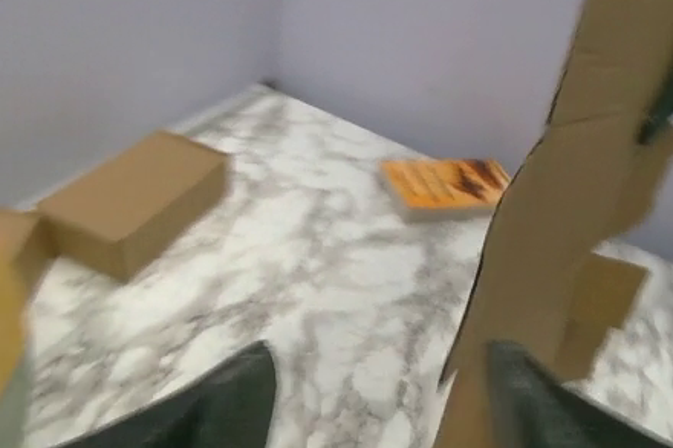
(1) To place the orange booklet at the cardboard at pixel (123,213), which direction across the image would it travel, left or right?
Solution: Left.
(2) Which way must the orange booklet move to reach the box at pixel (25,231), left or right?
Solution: Left.
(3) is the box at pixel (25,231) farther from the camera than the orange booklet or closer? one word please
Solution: Closer.
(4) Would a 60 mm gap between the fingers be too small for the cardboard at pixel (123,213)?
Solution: Yep.
